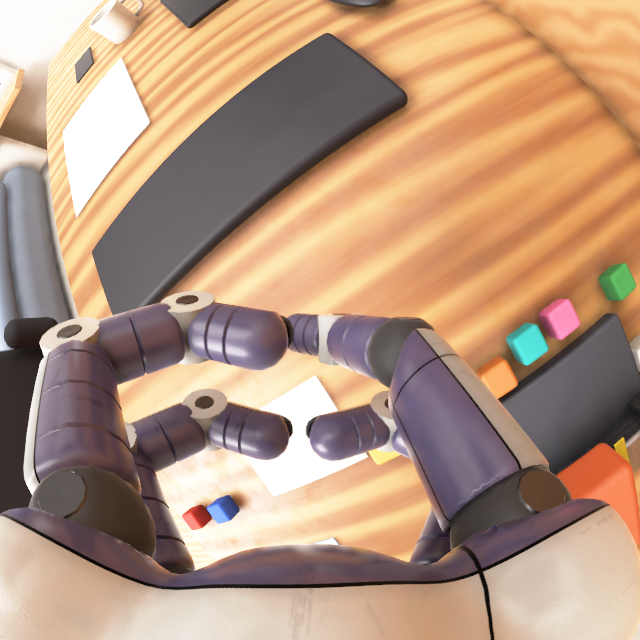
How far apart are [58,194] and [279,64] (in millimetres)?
524

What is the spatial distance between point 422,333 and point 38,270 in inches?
69.79

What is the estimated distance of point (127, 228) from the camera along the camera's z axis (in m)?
0.349

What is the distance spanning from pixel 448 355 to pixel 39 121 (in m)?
2.707

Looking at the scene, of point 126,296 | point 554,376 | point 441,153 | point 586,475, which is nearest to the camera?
point 586,475

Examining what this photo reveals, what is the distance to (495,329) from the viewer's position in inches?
10.07

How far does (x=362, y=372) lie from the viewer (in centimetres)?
13.6

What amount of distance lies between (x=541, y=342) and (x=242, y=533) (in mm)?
418

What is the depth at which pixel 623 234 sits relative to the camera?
0.676 feet

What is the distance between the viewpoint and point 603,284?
0.212 metres

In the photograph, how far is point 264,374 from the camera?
0.323 metres

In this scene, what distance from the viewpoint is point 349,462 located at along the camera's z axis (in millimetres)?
298

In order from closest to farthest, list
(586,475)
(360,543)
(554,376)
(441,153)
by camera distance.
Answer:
(586,475)
(554,376)
(441,153)
(360,543)

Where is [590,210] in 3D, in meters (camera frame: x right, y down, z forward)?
(0.271, -0.110, 0.217)

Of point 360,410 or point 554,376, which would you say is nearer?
point 360,410

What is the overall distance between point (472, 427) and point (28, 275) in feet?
5.801

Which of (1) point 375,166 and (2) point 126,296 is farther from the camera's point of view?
(2) point 126,296

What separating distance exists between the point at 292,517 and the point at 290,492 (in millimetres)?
38

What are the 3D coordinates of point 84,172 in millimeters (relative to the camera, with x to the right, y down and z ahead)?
(-429, -268, 413)

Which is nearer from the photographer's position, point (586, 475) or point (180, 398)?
point (586, 475)

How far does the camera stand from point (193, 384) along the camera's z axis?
0.352 metres

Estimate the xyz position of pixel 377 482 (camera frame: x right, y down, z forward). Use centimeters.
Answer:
(6.0, 16.9, 29.3)

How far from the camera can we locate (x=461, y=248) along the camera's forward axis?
0.262 m
